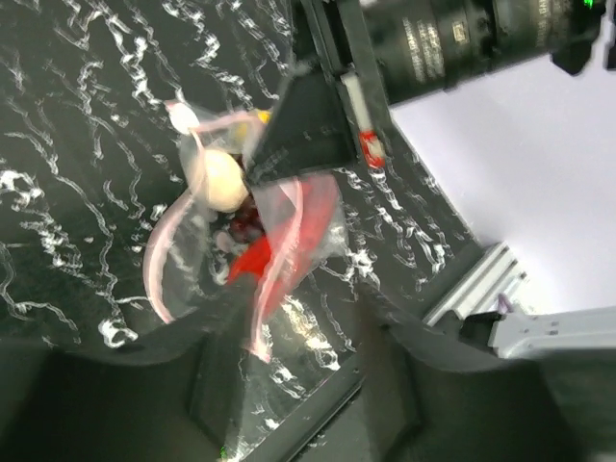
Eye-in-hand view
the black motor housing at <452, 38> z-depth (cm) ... 18
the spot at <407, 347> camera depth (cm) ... 8
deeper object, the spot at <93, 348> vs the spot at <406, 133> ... spot at <406, 133>
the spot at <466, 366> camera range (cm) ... 6
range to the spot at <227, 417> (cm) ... 9
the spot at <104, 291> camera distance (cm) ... 40
